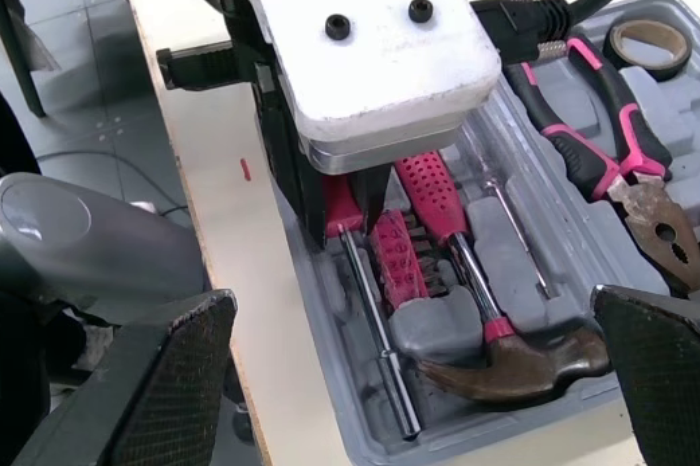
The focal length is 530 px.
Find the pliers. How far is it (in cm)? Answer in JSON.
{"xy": [632, 180], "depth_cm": 24.7}
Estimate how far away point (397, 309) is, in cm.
22.4
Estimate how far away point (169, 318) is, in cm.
7.9
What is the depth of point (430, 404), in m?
0.207
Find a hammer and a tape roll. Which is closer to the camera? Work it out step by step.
Hammer: pixel (521, 372), depth ≈ 20.5 cm
Tape roll: pixel (650, 32), depth ≈ 29.2 cm
Comparison: 20.5 < 29.2
Closer: hammer
